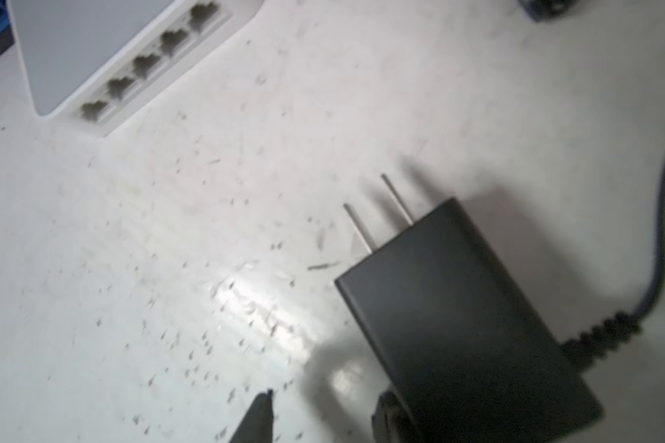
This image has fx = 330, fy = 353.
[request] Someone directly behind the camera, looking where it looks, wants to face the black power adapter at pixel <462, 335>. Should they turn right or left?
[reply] Right.
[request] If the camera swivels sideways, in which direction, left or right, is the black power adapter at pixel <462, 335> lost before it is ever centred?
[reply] Left.
